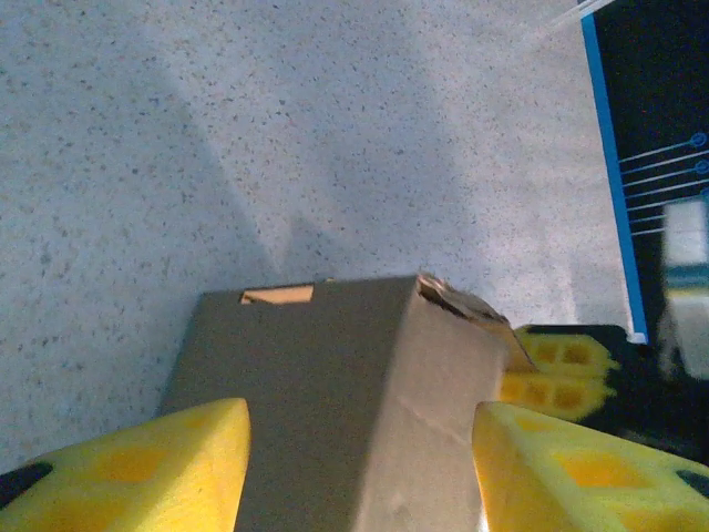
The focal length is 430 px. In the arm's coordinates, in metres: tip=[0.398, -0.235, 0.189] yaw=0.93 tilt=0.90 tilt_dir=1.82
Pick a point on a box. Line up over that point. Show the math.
Box: at (362, 377)
Where the gripper would land: (158, 375)
Gap right in the image ≈ 0.020 m
Gap up in the image ≈ 0.008 m
Image right, in the arm's axes = (cos(yaw), sin(yaw)) = (cos(0.93), sin(0.93)) = (0.598, 0.802)
Image up, in the arm's axes = (-sin(yaw), cos(yaw)) = (-0.802, 0.598)
Move = gap right * image right + gap up * image up = 0.020 * (0.598, 0.802) + 0.008 * (-0.802, 0.598) = (0.006, 0.021) m
New position = tip + move = (0.398, -0.235) + (0.006, 0.021) = (0.404, -0.214) m
Distance to move = sqrt(0.006^2 + 0.021^2) = 0.022 m
Already lined up (within 0.02 m)? 0.022 >= 0.02, so no
